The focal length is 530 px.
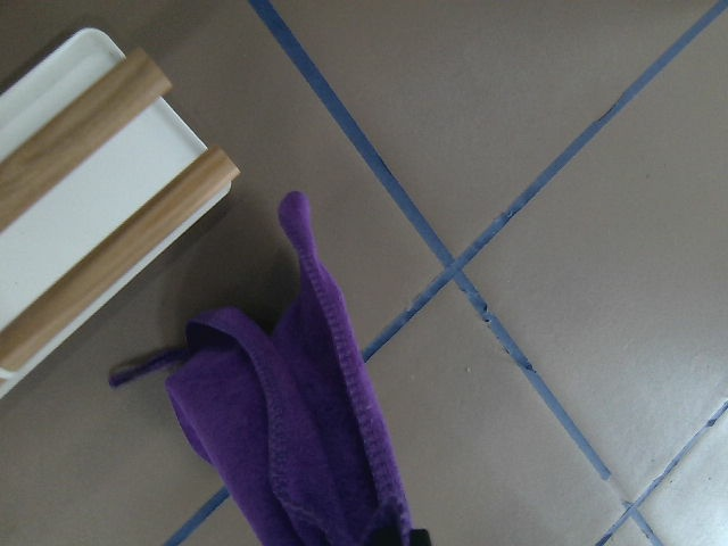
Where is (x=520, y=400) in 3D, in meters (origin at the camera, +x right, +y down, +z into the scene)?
(0.139, 0.111, 0.472)

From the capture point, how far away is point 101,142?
17.3 cm

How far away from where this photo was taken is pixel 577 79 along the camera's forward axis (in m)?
0.398

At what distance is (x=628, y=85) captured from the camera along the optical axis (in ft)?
1.374

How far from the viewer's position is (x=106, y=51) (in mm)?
277

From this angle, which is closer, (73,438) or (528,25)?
(73,438)

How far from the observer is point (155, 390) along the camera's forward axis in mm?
339

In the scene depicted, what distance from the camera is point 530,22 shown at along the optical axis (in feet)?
1.212

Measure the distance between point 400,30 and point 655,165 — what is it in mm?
265

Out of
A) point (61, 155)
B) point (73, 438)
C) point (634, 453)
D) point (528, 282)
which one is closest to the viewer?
point (61, 155)

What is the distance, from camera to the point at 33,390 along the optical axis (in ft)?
1.021

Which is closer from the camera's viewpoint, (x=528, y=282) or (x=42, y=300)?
(x=42, y=300)

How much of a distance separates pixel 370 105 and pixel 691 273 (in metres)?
0.375

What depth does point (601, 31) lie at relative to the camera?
39.4 cm

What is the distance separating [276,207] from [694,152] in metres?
0.380

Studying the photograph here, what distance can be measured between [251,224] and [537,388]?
0.299m

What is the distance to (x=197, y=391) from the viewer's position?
28.5 cm

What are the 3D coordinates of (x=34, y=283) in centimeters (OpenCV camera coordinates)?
(-18.4, 0.4, 29.5)

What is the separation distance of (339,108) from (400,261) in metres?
0.115

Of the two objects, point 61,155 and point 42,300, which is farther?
point 42,300

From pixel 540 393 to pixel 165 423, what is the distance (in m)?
0.319

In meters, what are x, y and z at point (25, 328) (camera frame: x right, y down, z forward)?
(-0.130, 0.020, 0.202)

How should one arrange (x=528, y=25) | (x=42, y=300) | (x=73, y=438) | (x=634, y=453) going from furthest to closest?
(x=634, y=453) > (x=528, y=25) > (x=73, y=438) > (x=42, y=300)
